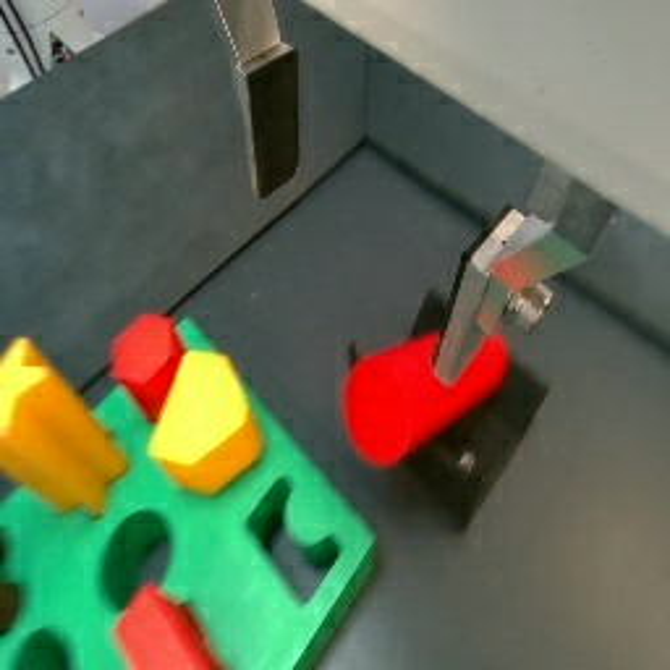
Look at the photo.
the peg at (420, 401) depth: 23.7 centimeters.
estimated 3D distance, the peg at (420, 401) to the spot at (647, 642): 20.5 centimeters.
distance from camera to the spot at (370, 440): 25.0 centimeters.
